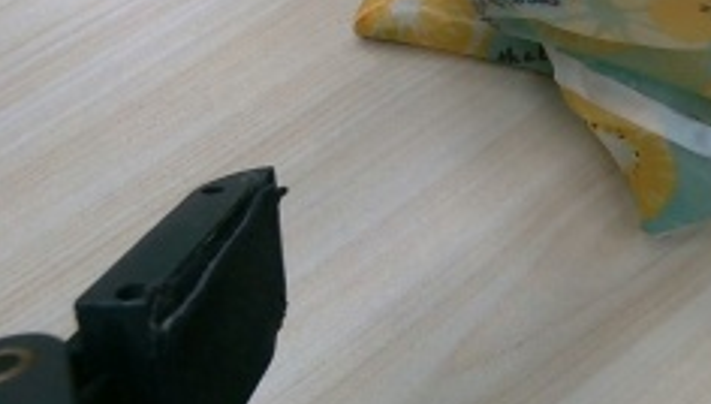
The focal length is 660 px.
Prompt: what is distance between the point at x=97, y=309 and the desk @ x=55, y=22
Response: They're about 18.1 centimetres apart.

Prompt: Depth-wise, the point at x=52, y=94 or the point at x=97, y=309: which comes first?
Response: The point at x=97, y=309 sits closer.

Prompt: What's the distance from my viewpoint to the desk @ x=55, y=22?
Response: Maybe 22.3 centimetres.

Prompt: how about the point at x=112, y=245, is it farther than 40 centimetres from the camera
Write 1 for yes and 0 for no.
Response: 0

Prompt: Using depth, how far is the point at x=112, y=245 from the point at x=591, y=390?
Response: Close to 13.0 centimetres.

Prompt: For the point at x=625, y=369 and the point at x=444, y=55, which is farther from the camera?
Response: The point at x=444, y=55 lies farther out.

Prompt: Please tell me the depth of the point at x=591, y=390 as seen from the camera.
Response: About 15.4 centimetres.

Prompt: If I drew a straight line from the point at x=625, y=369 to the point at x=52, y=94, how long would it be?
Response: Roughly 18.1 centimetres.

